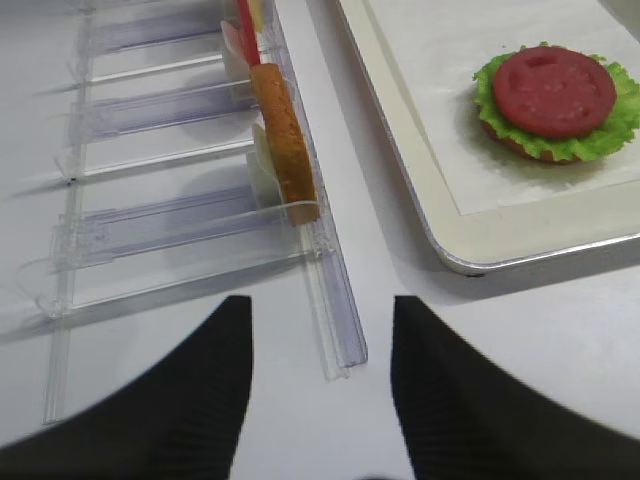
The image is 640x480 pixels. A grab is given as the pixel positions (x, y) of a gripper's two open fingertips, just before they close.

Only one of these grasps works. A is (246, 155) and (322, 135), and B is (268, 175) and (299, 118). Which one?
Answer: A

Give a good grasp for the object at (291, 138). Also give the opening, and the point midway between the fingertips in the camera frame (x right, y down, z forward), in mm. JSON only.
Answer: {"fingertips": [[249, 149], [316, 134]], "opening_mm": 40, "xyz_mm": [-22, -44, 287]}

